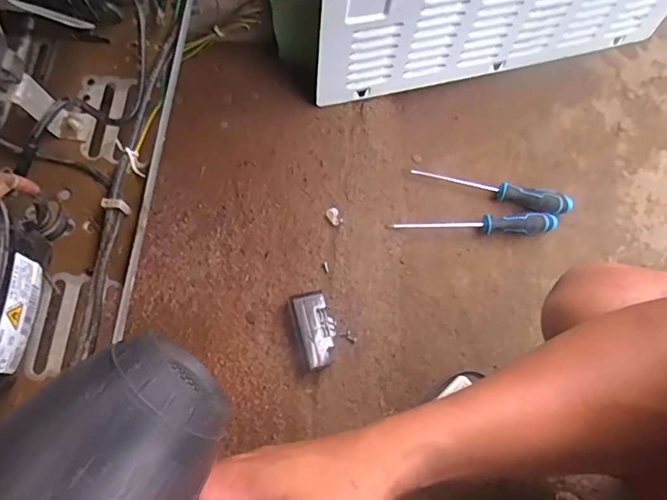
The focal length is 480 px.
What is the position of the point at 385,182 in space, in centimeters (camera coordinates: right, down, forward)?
(8.0, -10.4, 74.3)

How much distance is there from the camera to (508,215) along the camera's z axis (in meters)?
0.726

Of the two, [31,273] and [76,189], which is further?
[76,189]

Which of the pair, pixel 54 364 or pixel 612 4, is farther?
pixel 612 4

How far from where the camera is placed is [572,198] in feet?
2.431

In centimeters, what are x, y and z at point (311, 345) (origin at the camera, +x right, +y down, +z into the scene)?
(-2.8, 12.6, 63.2)

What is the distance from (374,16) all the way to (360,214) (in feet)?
0.866

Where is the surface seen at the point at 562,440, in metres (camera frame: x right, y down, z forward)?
(0.134, 0.111, 0.279)

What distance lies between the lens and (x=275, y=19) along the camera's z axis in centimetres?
65.3

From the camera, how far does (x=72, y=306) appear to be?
0.364m

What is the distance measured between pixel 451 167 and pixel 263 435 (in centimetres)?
49.2

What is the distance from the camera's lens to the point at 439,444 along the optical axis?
0.884 feet

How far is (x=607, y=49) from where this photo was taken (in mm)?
822

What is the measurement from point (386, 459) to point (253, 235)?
0.474 m

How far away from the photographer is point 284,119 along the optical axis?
733mm

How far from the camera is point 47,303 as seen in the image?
0.364 meters

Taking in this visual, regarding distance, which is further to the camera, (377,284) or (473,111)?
(473,111)

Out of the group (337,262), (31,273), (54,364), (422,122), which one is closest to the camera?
(31,273)

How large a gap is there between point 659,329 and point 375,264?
1.423ft

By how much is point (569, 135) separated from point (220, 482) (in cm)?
75.3

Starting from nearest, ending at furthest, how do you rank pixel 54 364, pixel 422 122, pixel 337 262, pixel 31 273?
pixel 31 273 < pixel 54 364 < pixel 337 262 < pixel 422 122

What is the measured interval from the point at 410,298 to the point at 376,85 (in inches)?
12.83

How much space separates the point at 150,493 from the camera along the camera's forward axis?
17.7 cm
